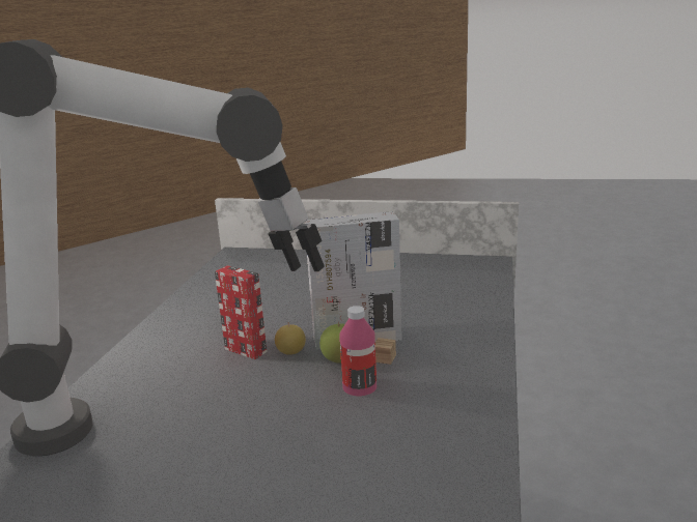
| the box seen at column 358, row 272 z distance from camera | 132 centimeters |
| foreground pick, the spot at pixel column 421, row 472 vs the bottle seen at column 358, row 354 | the spot at pixel column 421, row 472 |
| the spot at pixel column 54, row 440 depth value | 107 centimeters |
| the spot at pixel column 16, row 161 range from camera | 92 centimeters |
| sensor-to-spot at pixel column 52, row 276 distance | 101 centimeters |
